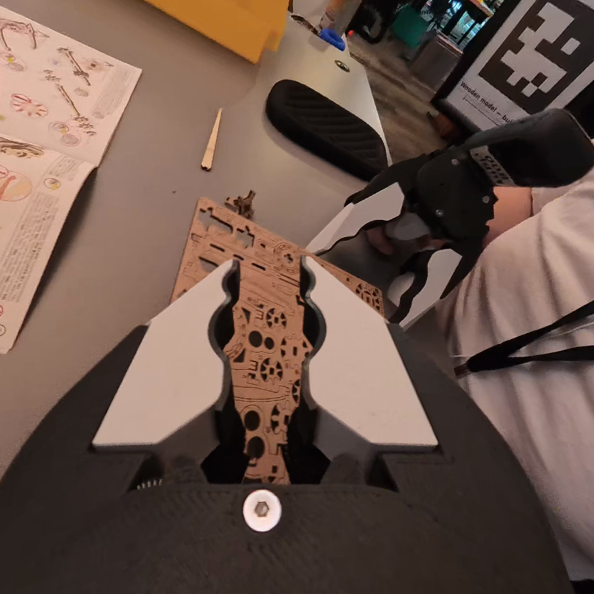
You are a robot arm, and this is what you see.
1. What distance separates the point at (210, 432) from the camera (centimeters)?
7.1 centimetres
2. Which is further off, the point at (439, 102) or the point at (543, 354)?
the point at (439, 102)
3. the depth at the point at (466, 337) (centimeters)?
34.5 centimetres
